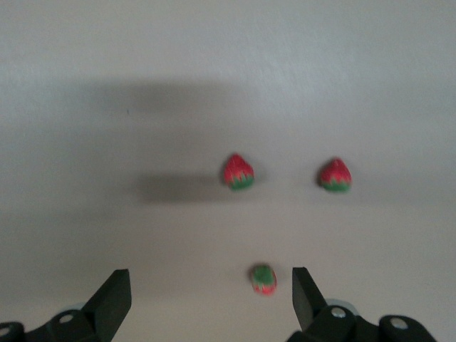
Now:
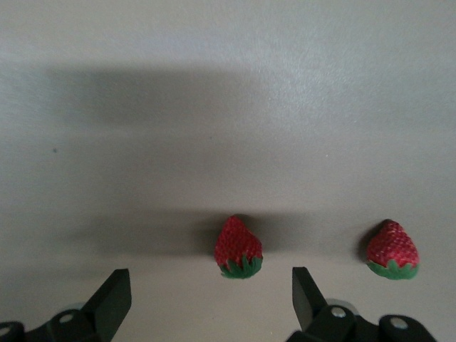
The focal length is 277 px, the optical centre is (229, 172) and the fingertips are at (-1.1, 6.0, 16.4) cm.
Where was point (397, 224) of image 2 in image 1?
[339, 158]
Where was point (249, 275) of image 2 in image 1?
[246, 185]
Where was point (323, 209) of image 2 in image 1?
[293, 150]
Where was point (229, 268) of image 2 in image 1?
[233, 183]
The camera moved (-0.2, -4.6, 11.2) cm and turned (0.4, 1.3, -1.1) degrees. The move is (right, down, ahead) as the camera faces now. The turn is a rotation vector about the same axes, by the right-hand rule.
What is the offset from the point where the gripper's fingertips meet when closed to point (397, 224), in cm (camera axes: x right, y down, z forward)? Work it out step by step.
In image 1: (339, 158)
Lens distortion: small
Corrected for the turn = (339, 158) rotated by (-0.4, -1.3, 1.1) degrees = (332, 162)
Parallax in x = 332 - 397 = -65 px
Pixels from centre = 332 - 229 = 103 px
Depth = (focal length × move right - pixels from centre × move ahead) / parallax = (277 × (-0.2) - 103 × 11.2) / (-65) = (-55.4 - 1153.6) / (-65) = -1209 / (-65) = 18.6 cm
Right of the camera ≈ 11.4 cm
Down from the camera ≈ 3.6 cm
From the fingertips = (right, down, depth) - fingertips = (11.4, 3.6, 18.6) - (-1.1, 6.0, 16.4) = (12.5, -2.4, 2.2) cm
Between the fingers? no
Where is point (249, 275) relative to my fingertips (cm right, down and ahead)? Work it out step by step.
In image 1: (246, 185)
Lens distortion: small
Corrected for the turn = (246, 185) rotated by (-0.4, -1.3, 1.1) degrees = (239, 187)
Parallax in y = 187 - 275 = -88 px
Pixels from centre = 187 - 172 = 15 px
Depth = (focal length × move down - pixels from centre × move ahead) / parallax = (277 × (-4.6) - 15 × 11.2) / (-88) = (-1274.2 - 168) / (-88) = -1442.2 / (-88) = 16.4 cm
Right of the camera = (x - centre x) × depth / focal length = (249 - 229) × 16.4 / 277 = 1.2 cm
Down from the camera = (y - centre y) × depth / focal length = (275 - 172) × 16.4 / 277 = 6.1 cm
From the fingertips = (right, down, depth) - fingertips = (1.2, 6.1, 16.4) - (-1.1, 6.0, 16.4) = (2.3, 0.1, 0.0) cm
Between the fingers? maybe
